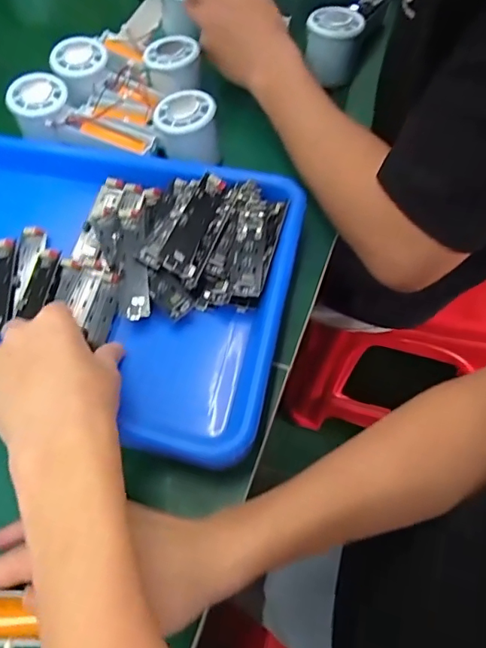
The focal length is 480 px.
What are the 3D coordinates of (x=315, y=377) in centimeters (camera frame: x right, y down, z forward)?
(14.5, 11.4, 105.1)

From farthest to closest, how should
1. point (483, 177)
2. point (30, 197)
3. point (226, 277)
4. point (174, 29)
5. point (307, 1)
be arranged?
point (307, 1), point (174, 29), point (30, 197), point (226, 277), point (483, 177)

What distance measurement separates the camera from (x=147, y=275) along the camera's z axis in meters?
0.37

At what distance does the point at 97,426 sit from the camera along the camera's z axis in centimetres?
24.3

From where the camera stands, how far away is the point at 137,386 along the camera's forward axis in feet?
1.11

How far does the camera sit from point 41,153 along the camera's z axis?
17.39 inches

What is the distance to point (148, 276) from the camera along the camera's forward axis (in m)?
0.37

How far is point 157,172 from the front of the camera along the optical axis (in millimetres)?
431

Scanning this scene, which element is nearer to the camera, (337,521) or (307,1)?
(337,521)

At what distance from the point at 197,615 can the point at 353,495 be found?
115mm

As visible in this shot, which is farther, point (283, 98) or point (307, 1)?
point (307, 1)

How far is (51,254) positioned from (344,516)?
29.8 centimetres

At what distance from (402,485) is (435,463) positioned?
26mm

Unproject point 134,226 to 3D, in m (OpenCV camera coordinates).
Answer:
(-0.091, -0.079, 0.386)

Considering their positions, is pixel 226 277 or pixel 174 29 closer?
pixel 226 277

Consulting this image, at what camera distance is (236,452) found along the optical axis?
1.016 ft

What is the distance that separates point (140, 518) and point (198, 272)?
0.597 ft

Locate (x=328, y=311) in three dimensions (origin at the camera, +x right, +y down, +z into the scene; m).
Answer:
(0.112, -0.018, 0.682)

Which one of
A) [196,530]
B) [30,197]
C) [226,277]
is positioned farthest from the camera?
[30,197]

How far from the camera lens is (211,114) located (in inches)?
17.00

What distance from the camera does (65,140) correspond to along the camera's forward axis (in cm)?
46.1

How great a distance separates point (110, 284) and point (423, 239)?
0.24 m

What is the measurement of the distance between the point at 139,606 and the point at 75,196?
35.9cm
